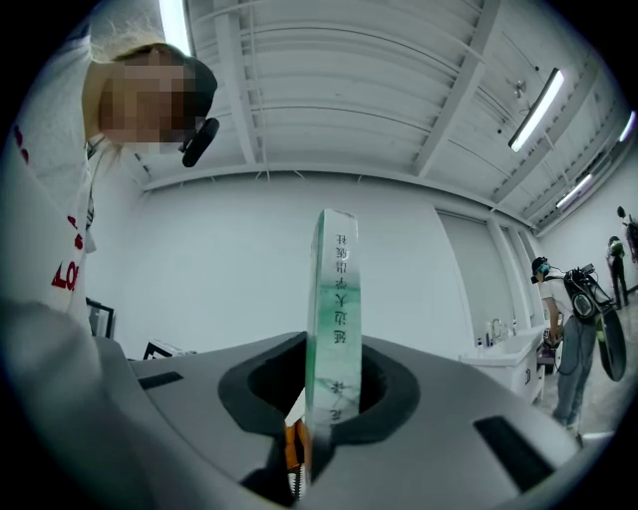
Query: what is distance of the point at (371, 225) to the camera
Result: 1.39 metres
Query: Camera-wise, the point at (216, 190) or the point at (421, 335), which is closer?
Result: The point at (421, 335)
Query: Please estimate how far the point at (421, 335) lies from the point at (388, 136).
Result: 2.00 metres
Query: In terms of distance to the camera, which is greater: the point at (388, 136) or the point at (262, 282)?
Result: The point at (388, 136)
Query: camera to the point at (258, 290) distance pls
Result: 1.05 metres
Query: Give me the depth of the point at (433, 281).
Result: 1.20 metres
